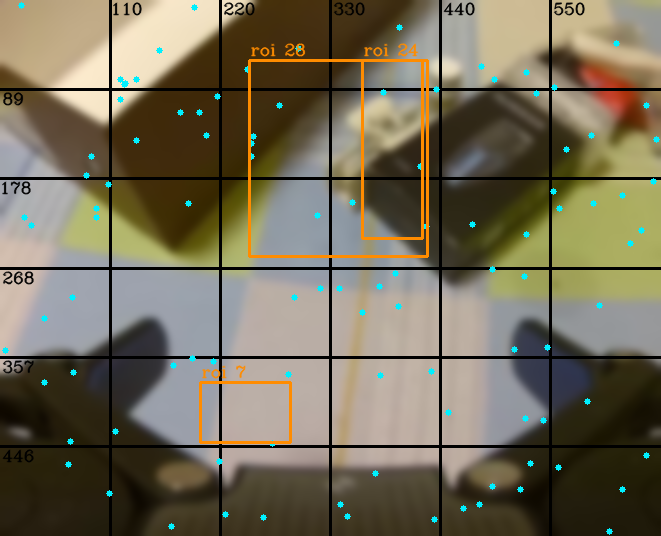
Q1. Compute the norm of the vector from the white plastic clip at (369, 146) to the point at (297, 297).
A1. 4.1 in

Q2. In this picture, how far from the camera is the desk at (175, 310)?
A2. 12.6 in

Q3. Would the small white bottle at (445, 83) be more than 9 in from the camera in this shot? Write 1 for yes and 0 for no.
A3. 1

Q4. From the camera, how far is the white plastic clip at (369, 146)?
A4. 12.8 in

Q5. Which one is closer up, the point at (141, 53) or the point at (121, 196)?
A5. The point at (121, 196)

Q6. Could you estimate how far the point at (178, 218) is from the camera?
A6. 12.9 in

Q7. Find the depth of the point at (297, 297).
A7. 12.6 in

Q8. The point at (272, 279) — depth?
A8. 12.9 in

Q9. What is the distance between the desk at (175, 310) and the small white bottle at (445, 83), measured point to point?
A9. 9.5 in

